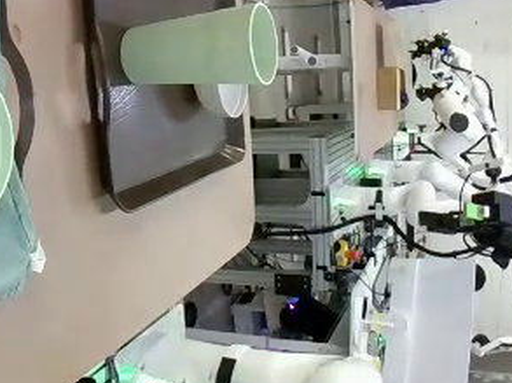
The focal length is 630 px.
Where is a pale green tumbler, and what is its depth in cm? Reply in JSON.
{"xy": [222, 46], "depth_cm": 61.5}
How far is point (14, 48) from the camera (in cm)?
48.9
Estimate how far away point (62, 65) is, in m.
0.595
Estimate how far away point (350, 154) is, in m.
2.594
